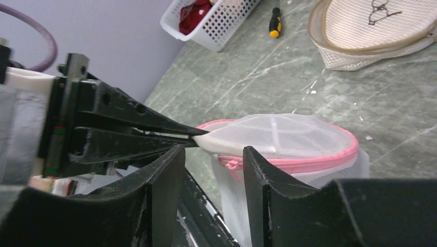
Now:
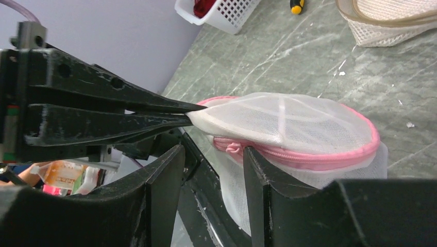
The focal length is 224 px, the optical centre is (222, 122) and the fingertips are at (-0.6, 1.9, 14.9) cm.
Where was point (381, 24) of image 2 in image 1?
[345, 52]
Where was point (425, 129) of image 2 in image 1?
[381, 141]
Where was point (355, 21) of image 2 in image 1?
[324, 47]
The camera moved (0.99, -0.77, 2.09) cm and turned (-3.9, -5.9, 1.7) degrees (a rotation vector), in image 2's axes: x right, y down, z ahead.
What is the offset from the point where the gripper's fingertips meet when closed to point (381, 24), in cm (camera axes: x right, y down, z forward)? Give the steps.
Match in image 1: (345, 52)
Lens distortion: small
With the camera's turn undone = (345, 52) rotated by (3.9, 5.9, -1.7) degrees = (378, 25)
Parallax in x = 378 − 381 = -3 px, too small to triangulate
Estimated depth ≈ 26.6 cm
Right of the camera ≈ 19.1 cm
Down from the camera ≈ -11.8 cm
Offset = (right, down, depth) − fingertips = (19.1, -11.8, 26.6) − (-0.6, 1.9, 14.9) = (19.7, -13.7, 11.7) cm
Is that point where the fingertips would close? no
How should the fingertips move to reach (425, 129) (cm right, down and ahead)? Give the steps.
Match in image 1: (381, 141)
Lens distortion: small
With the camera's turn undone = (381, 141) rotated by (3.9, 5.9, -1.7) degrees = (418, 121)
Parallax in y = 121 − 129 = -8 px, too small to triangulate
Estimated depth ≈ 23.3 cm
Right of the camera ≈ 21.4 cm
Down from the camera ≈ 0.7 cm
Offset = (right, down, depth) − fingertips = (21.4, 0.7, 23.3) − (-0.6, 1.9, 14.9) = (22.0, -1.2, 8.4) cm
Is that point where the fingertips would close? no
